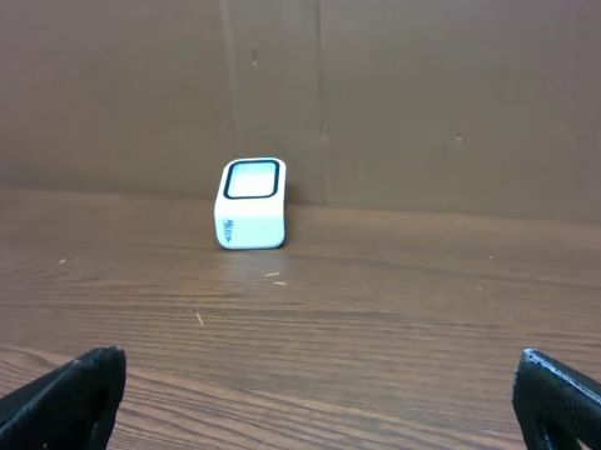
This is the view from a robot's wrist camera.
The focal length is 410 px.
[request] Which one is closer up, the spot at pixel column 288, row 43 or the spot at pixel column 446, row 306?
[reply] The spot at pixel column 446, row 306
[request] the cardboard wall at column 482, row 100 or the spot at pixel column 551, row 425 nearer to camera
[reply] The spot at pixel column 551, row 425
[request] Checking: how far is the spot at pixel column 446, row 306 from the cardboard wall at column 482, row 100?
[reply] 29.6 centimeters
